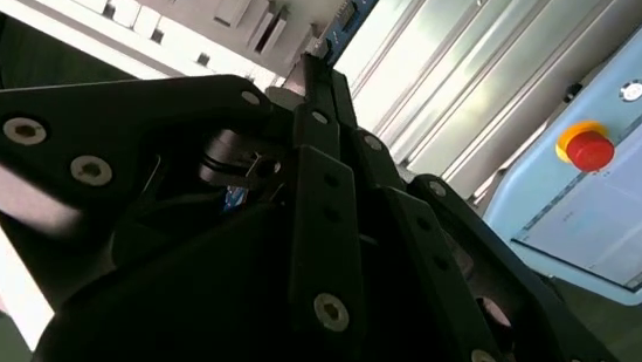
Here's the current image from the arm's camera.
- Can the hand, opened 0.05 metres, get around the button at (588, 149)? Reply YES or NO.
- YES
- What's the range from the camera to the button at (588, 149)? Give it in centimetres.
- The depth is 33.1 centimetres.
